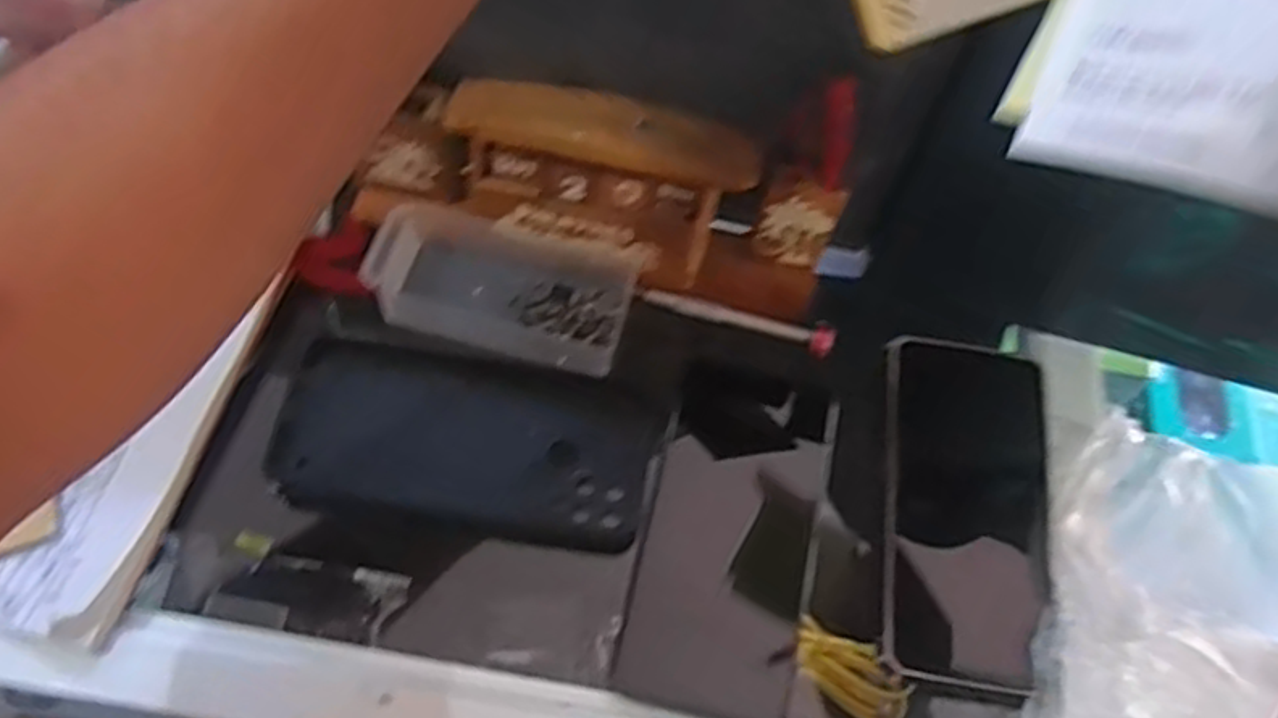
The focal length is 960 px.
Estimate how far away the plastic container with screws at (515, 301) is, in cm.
46.7
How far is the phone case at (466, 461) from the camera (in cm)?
44.2
